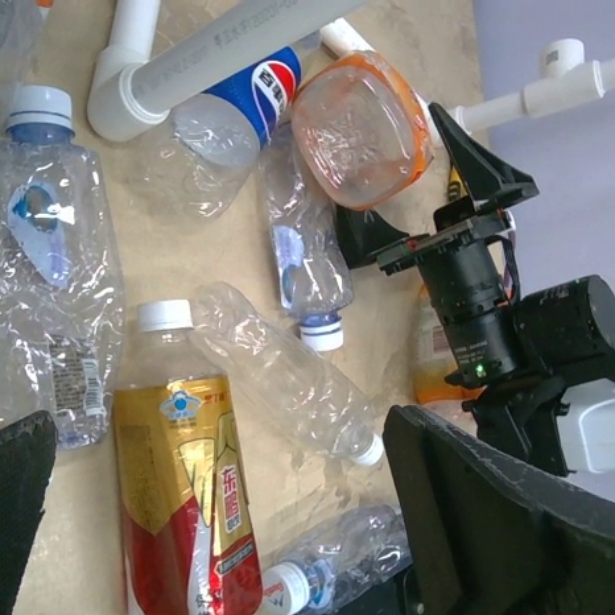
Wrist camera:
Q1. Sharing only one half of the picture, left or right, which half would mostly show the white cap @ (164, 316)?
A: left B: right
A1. A

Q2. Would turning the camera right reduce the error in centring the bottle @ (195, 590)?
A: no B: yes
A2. A

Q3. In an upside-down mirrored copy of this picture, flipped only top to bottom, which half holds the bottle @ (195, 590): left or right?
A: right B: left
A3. B

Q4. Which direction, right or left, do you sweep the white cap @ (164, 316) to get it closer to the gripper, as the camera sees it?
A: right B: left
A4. A

